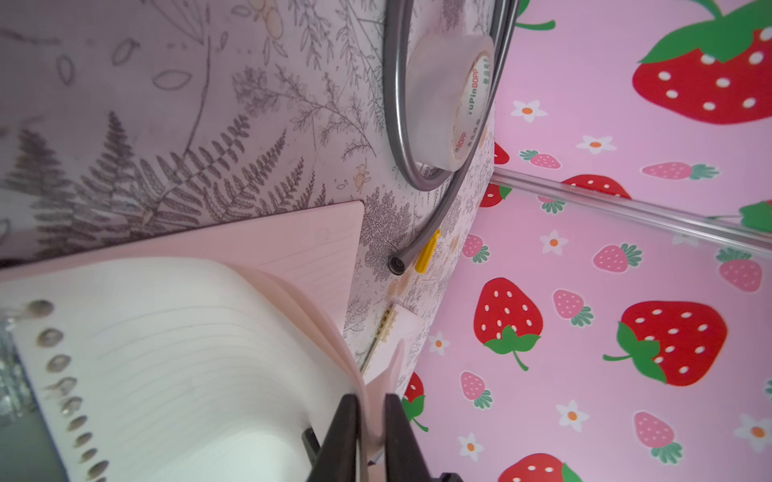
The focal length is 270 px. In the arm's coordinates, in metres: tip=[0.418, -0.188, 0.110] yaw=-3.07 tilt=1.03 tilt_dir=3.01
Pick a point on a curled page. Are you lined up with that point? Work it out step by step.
Curled page: pixel (188, 354)
Where the gripper would land, going straight down: (348, 383)
Gap right in the picture ≈ -0.022 m
Gap up in the picture ≈ -0.015 m, ignoring height (the point only appears above the landing spot because of the viewpoint)
Picture right, in the arm's axes = (cos(yaw), sin(yaw)) = (cos(-3.07), sin(-3.07)) = (-0.997, -0.072)
Picture up, in the arm's axes = (-sin(yaw), cos(yaw)) = (0.072, -0.997)
Move = gap right × picture right + gap up × picture up = -0.022 × (-0.997, -0.072) + (-0.015) × (0.072, -0.997) = (0.021, 0.017) m
Target = tip + move = (0.418, -0.188) + (0.021, 0.017) = (0.439, -0.171) m
Distance to move = √(0.021² + 0.017²) = 0.027 m
Lined up (within 0.02 m)? 0.027 ≥ 0.02, so no
